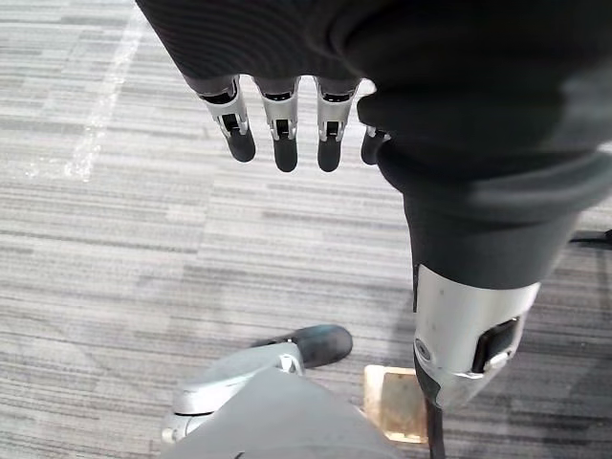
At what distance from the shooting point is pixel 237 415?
0.197 meters

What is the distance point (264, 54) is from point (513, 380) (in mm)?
631

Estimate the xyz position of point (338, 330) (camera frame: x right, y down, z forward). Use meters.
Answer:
(0.045, 0.168, 0.529)

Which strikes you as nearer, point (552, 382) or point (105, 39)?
point (552, 382)

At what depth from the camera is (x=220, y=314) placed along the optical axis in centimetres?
55.3

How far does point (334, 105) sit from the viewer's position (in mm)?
143

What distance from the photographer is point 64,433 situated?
489mm

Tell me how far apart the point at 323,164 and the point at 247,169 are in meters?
0.503

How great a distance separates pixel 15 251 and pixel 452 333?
2.792 feet

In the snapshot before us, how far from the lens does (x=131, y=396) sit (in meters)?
0.508

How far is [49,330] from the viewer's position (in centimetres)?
55.1

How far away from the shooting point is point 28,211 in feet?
2.099

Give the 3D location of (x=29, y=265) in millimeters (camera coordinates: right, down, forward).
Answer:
(-592, 55, 597)

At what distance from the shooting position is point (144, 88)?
74.8 centimetres

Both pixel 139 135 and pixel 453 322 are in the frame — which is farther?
pixel 139 135

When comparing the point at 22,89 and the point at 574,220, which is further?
the point at 22,89

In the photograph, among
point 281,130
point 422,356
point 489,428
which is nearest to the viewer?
point 422,356

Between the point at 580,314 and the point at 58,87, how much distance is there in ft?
4.293

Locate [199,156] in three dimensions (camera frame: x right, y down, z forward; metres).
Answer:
(-0.270, -0.193, 0.678)

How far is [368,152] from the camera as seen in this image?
0.554 feet

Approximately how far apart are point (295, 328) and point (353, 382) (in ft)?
0.447

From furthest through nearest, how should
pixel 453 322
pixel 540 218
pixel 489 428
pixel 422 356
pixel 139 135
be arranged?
1. pixel 139 135
2. pixel 489 428
3. pixel 422 356
4. pixel 453 322
5. pixel 540 218

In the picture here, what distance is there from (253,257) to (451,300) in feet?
1.730
